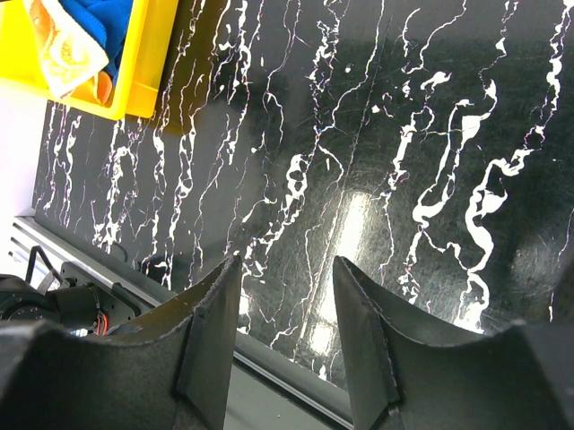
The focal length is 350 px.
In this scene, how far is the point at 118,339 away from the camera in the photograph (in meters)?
0.064

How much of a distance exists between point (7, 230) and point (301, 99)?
0.665 meters

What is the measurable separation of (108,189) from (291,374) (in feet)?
1.235

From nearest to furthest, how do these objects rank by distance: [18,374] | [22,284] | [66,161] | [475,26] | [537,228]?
[18,374], [537,228], [475,26], [22,284], [66,161]

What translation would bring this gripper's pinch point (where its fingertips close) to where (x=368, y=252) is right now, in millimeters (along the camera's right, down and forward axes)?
(71, 10, 166)

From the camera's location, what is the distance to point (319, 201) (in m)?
0.340

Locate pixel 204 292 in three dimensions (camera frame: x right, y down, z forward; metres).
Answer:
(-0.025, 0.021, 0.101)

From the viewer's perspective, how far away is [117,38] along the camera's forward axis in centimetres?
43.1

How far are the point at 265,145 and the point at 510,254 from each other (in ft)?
0.804

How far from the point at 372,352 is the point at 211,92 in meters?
0.395

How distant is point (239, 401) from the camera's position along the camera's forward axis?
1.271 feet

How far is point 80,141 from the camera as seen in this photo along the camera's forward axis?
55.9cm

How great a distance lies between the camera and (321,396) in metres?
0.340

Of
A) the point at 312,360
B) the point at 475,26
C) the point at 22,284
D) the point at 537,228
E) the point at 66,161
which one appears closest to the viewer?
the point at 537,228

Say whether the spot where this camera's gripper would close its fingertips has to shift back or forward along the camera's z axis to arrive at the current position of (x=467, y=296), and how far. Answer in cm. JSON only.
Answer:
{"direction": "forward", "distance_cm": 12.4}

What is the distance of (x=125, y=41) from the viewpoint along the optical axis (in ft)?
1.438

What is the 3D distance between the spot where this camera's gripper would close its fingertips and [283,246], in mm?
212

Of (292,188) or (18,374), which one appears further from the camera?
(292,188)

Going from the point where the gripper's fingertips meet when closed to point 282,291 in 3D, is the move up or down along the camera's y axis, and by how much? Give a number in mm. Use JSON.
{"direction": "down", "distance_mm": 55}

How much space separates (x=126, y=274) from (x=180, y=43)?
12.63 inches

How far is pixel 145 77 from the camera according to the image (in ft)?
1.421

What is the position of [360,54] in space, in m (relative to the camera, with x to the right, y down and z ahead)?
(0.064, -0.151, 0.320)

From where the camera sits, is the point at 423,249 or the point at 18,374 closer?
the point at 18,374

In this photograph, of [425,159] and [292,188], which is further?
[292,188]

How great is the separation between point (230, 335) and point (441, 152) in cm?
23.6

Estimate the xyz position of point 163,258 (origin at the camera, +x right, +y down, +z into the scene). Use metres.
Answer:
(-0.165, 0.051, 0.455)

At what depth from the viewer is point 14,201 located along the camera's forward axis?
26.31 inches
